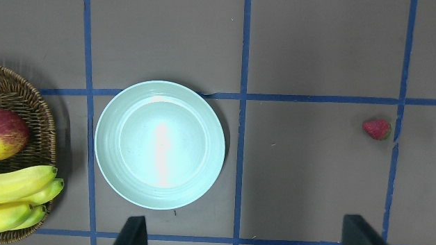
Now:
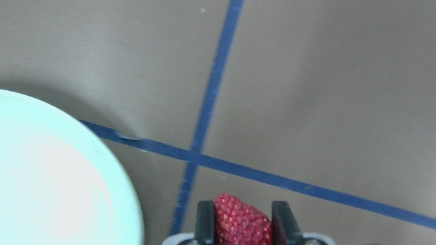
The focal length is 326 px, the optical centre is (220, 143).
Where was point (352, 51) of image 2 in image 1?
[340, 8]
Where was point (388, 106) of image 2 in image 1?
[372, 27]
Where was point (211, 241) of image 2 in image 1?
on the gripper
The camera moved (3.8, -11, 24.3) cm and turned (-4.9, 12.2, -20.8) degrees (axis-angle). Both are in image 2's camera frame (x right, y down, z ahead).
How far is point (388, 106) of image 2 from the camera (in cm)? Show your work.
Match in image 1: (372, 27)
Lens distortion: small
With the camera's turn undone = (372, 27) rotated by (4.9, -12.2, 20.8) degrees = (331, 53)
Shift in x = 331 − 388 = -57 px
Pixels from centre = 331 − 220 = 111 px
Depth = (focal length × move right − pixels from centre × move ahead) ÷ shift = (326 × 3.8 − 111 × 24.3) ÷ (-57) = (1238.8 − 2697.3) ÷ (-57) = -1458.5 ÷ (-57) = 25.6 cm
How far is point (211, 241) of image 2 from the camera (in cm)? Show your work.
Match in image 1: it moves with the camera, so can't triangulate
Estimated depth ≈ 12.2 cm
